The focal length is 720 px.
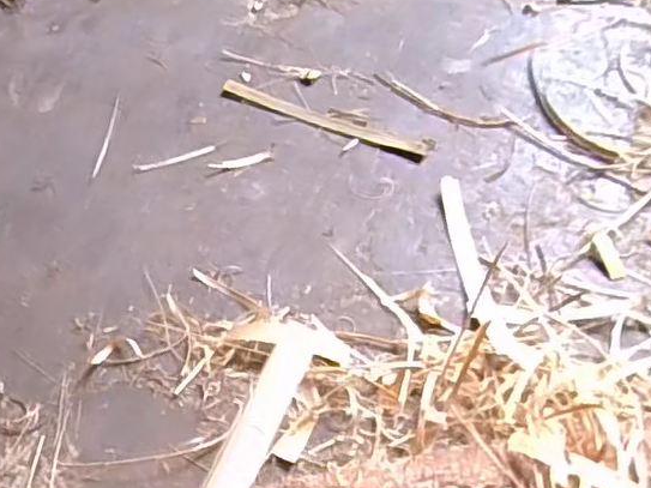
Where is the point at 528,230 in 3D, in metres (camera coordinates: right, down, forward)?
(0.246, -0.013, 0.924)

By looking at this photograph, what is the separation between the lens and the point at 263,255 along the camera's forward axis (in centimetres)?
88.5

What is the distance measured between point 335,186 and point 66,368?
411 mm

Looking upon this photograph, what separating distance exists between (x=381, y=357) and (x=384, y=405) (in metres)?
0.061

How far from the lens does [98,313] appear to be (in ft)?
2.689

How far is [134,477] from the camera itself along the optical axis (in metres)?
0.699

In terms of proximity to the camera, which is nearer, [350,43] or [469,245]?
[469,245]

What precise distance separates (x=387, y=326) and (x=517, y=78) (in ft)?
1.549

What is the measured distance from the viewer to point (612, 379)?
29.20 inches

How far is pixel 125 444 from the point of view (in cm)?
72.0

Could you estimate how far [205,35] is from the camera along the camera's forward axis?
1146 millimetres

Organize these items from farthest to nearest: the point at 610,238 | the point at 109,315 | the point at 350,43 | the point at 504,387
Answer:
1. the point at 350,43
2. the point at 610,238
3. the point at 109,315
4. the point at 504,387

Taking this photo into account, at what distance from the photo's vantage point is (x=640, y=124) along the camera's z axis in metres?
1.048

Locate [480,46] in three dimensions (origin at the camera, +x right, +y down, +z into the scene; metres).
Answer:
(0.227, -0.290, 1.146)

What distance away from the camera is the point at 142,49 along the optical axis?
1123mm

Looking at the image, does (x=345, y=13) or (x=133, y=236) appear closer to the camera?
(x=133, y=236)

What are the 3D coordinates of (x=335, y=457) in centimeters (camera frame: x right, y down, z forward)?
(0.9, 21.8, 72.0)

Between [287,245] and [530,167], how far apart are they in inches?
13.51

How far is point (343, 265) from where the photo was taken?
879 millimetres

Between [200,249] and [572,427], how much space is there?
0.464 m

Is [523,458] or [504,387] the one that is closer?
[523,458]

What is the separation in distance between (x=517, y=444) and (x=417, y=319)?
191 mm

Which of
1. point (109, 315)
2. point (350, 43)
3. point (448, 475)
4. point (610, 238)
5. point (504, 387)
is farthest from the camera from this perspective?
point (350, 43)
